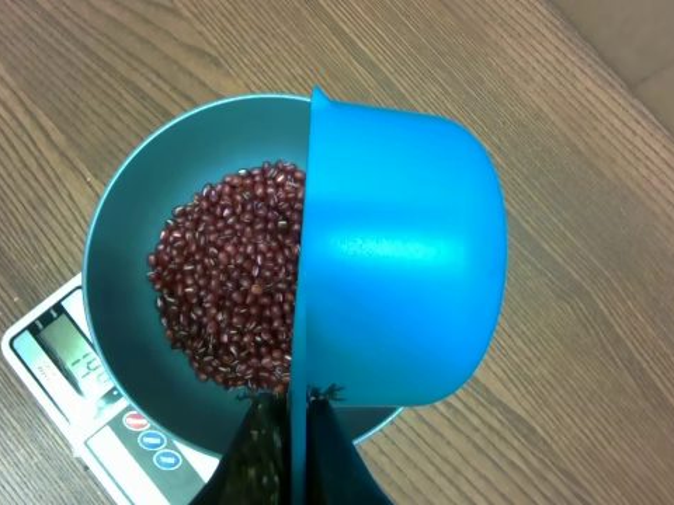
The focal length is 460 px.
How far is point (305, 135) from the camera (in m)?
0.240
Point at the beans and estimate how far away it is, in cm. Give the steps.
Pixel: (225, 281)
Opposite edges: (213, 381), (230, 174)
Size in pixels = √((230 - 213)² + (381 - 174)²) = 208 px
Actual size ≈ 11.3 cm
Depth = focal length × actual size / size in pixels = 460 × 11.3 / 208 = 25.0 cm
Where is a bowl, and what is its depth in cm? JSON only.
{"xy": [115, 211], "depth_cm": 20.7}
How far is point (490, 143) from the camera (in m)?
0.341
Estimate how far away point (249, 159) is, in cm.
25.5
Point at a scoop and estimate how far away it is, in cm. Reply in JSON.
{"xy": [405, 253], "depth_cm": 10.1}
